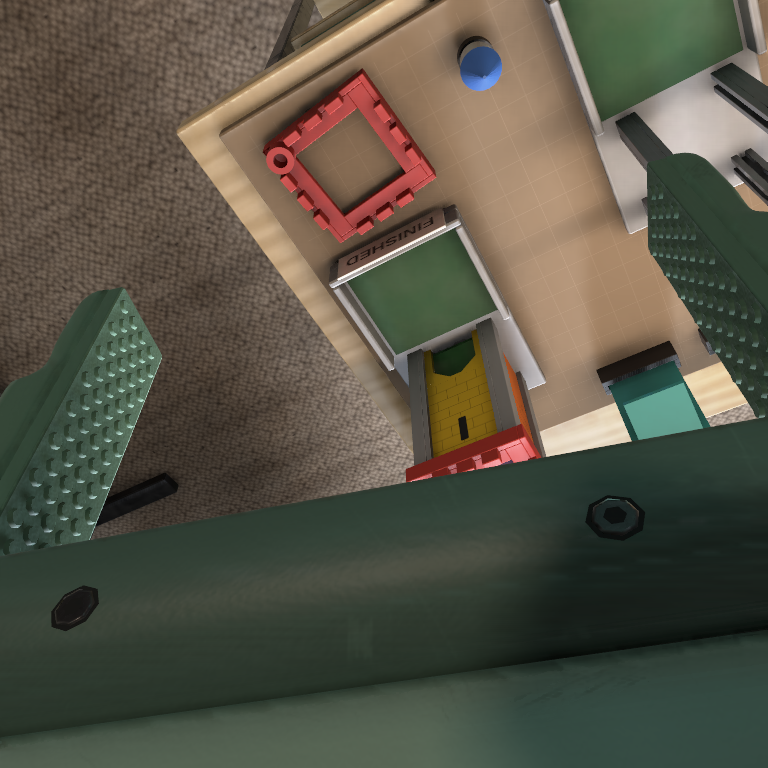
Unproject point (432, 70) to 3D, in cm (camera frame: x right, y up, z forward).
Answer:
(3.2, 20.9, 46.5)

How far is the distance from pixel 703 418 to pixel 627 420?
0.058 meters

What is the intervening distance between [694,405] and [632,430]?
0.165ft

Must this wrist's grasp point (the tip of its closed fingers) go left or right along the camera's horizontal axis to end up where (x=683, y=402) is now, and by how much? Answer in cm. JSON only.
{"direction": "right", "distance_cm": 22.7}

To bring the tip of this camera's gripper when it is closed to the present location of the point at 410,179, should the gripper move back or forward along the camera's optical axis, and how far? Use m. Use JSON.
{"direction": "forward", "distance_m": 0.348}

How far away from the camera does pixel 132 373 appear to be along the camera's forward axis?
0.147m

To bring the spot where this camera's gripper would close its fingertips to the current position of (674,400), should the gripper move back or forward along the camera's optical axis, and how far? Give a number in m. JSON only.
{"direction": "forward", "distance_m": 0.379}

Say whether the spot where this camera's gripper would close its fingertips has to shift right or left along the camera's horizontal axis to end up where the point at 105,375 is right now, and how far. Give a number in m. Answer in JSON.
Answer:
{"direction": "left", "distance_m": 0.054}

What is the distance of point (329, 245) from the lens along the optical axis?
54.5cm

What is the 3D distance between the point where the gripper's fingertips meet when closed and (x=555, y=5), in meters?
0.346

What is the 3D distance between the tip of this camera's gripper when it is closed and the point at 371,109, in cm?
35.4

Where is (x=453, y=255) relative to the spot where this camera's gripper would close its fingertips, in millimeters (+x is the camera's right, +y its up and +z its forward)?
(54, 74, 387)

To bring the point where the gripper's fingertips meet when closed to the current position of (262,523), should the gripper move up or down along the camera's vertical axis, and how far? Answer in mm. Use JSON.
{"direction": "down", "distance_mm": 39}

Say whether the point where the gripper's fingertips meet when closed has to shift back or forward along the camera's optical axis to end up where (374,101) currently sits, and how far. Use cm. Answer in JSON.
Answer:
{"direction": "forward", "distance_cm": 31.4}

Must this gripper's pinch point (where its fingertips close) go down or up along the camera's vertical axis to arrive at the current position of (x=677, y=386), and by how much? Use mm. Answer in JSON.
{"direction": "down", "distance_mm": 27}

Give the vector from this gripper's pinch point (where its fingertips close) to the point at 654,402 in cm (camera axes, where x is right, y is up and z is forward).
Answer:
(20.7, -3.9, 38.3)

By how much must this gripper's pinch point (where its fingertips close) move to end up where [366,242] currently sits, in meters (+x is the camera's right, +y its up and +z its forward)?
(-0.013, 0.085, 0.393)

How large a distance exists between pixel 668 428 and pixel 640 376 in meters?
0.077

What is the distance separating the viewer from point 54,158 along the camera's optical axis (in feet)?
4.335

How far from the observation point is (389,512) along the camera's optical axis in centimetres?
6.6
